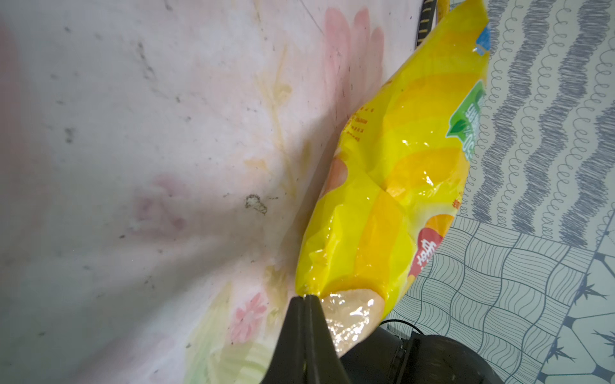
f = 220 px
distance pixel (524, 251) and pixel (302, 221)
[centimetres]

43.3 cm

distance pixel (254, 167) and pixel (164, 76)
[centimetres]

5.1 cm

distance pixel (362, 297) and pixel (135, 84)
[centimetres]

12.9 cm

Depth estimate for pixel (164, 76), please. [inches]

2.8 in

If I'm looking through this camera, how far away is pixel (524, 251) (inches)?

14.3 in

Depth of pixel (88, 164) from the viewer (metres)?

0.062 m

